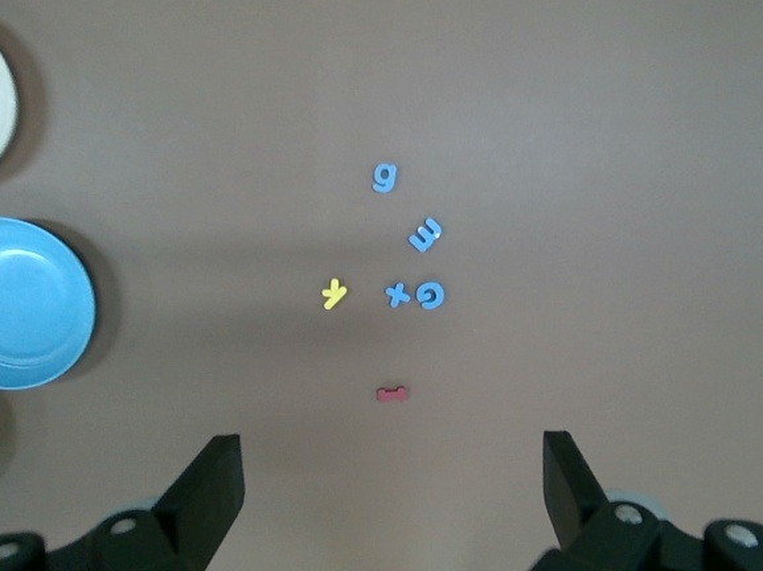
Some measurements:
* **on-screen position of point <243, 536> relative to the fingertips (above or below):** Below
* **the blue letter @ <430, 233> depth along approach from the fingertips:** 43.6 cm
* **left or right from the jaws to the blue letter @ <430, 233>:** Right
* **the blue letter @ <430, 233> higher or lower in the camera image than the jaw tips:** Higher
